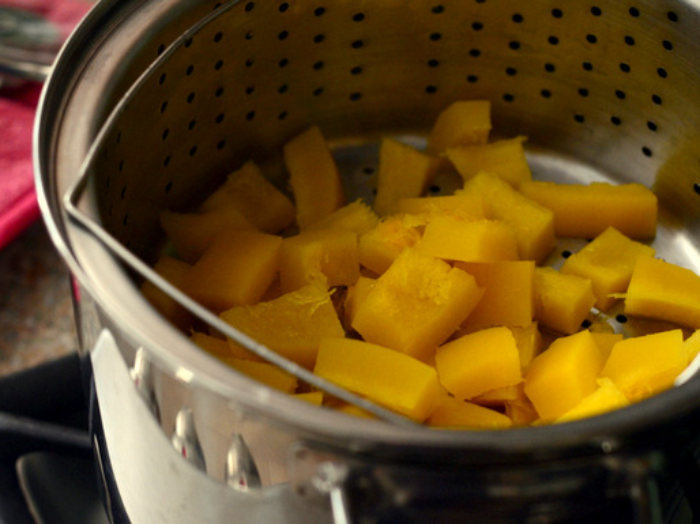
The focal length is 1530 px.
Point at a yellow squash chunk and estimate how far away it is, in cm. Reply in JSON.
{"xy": [597, 208], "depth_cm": 56.8}
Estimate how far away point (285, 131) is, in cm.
59.7
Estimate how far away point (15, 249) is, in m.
0.66
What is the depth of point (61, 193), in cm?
45.0
